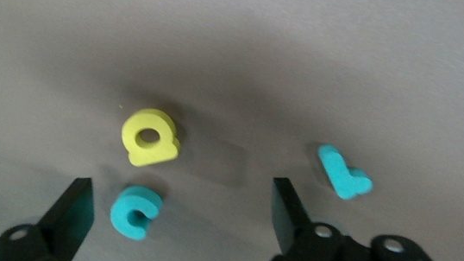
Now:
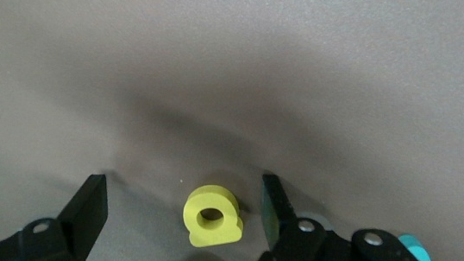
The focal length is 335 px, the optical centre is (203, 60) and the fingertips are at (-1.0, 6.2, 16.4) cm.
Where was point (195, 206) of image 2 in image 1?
[132, 127]
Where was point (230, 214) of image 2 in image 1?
[166, 133]
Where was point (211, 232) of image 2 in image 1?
[149, 151]
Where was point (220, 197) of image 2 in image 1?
[156, 117]
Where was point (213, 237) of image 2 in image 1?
[151, 155]
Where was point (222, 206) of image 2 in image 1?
[157, 126]
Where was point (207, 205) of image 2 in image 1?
[144, 125]
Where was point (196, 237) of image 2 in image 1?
[135, 156]
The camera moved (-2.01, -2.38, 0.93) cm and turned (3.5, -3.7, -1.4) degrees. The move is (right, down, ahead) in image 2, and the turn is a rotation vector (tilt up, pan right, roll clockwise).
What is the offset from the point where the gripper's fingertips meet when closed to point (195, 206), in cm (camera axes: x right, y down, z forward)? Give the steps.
Match in image 1: (132, 127)
Lens distortion: small
Corrected for the turn = (132, 127) rotated by (-3.5, 3.7, 1.4) degrees = (152, 146)
Shift in y = 146 - 206 = -60 px
Pixels from centre = 146 - 60 = 86 px
Depth = (focal length * move down - pixels from centre * move ahead) / shift = (335 * (-2.38) - 86 * 0.93) / (-60) = (-797.3 - 79.98) / (-60) = -877.28 / (-60) = 14.6 cm
Right of the camera = (x - centre x) * depth / focal length = (195 - 203) * 14.6 / 335 = -0.3 cm
Down from the camera = (y - centre y) * depth / focal length = (206 - 60) * 14.6 / 335 = 6.4 cm
Offset = (right, down, depth) - fingertips = (-0.3, 6.4, 14.6) - (-1.0, 6.2, 16.4) = (0.7, 0.2, -1.8) cm
Between the fingers? yes
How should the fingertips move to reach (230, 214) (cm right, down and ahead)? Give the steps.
Match in image 1: (166, 133)
Lens distortion: small
Corrected for the turn = (166, 133) rotated by (-3.5, 3.7, 1.4) degrees = (185, 154)
Shift in y = 154 - 214 = -60 px
Pixels from centre = 154 - 60 = 94 px
Depth = (focal length * move down - pixels from centre * move ahead) / shift = (335 * (-2.38) - 94 * 0.93) / (-60) = (-797.3 - 87.42) / (-60) = -884.72 / (-60) = 14.7 cm
Right of the camera = (x - centre x) * depth / focal length = (230 - 203) * 14.7 / 335 = 1.2 cm
Down from the camera = (y - centre y) * depth / focal length = (214 - 60) * 14.7 / 335 = 6.8 cm
Offset = (right, down, depth) - fingertips = (1.2, 6.8, 14.7) - (-1.0, 6.2, 16.4) = (2.2, 0.6, -1.7) cm
Between the fingers? maybe
